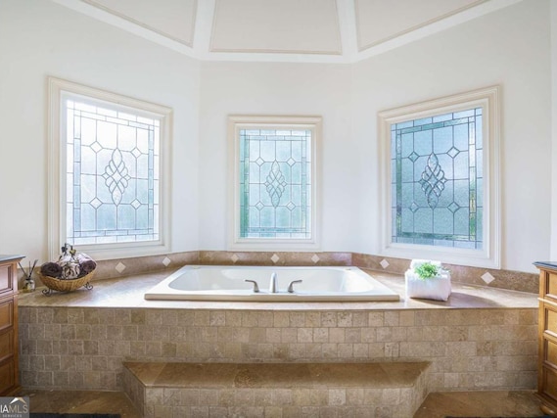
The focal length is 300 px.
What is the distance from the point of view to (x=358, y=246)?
310 centimetres

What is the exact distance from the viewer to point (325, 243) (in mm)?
3113

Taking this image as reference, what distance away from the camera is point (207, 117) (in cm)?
312

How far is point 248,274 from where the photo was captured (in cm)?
279

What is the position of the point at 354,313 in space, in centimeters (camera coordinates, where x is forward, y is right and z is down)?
(187, 47, 65)

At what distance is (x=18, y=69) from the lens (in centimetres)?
222

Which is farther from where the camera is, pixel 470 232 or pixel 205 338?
pixel 470 232

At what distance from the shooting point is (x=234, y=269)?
9.24 ft

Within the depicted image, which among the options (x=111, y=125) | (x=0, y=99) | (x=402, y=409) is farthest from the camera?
(x=111, y=125)

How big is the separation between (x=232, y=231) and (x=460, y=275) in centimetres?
210

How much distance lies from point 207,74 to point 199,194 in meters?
1.23

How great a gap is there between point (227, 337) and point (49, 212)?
1.71 meters

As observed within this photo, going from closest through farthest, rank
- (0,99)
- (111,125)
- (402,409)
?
(402,409) → (0,99) → (111,125)

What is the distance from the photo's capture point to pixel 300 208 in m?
3.15

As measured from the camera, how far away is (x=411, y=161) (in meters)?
2.82

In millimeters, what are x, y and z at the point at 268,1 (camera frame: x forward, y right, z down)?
(2853, -93, -1950)

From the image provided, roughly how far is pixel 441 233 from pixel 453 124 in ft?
3.09

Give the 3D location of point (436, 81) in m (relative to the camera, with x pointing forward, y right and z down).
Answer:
(2.64, 1.37, -1.11)

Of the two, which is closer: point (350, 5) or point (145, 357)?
point (145, 357)

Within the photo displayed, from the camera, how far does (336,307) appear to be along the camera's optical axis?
190 cm

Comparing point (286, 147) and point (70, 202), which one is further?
point (286, 147)

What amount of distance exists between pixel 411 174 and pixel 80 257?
287 centimetres

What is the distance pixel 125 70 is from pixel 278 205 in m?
1.86
